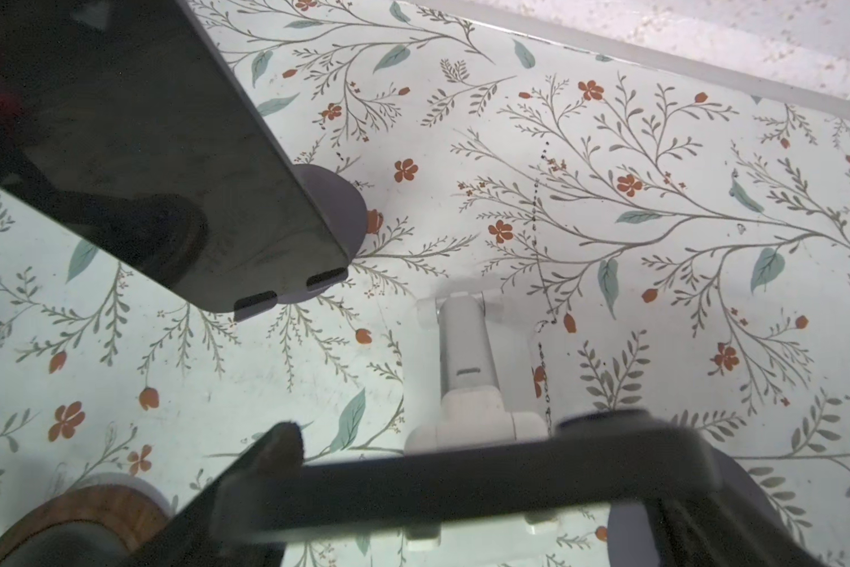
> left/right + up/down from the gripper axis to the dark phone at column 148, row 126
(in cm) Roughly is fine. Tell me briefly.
You'd move 9 centimetres to the left and 6 centimetres up.
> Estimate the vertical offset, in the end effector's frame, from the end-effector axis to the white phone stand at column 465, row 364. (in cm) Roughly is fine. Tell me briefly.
Go 2 centimetres down.
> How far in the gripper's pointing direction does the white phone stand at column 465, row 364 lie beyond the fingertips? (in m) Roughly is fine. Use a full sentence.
Along where the gripper points, the separation between its tips and the white phone stand at column 465, row 364 is 0.05 metres.
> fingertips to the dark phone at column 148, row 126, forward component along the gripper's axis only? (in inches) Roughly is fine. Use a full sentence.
In the gripper's forward direction, the gap from the tips to the dark phone at column 148, row 126 measures 2 inches.
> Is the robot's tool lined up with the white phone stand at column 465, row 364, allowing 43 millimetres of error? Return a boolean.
true
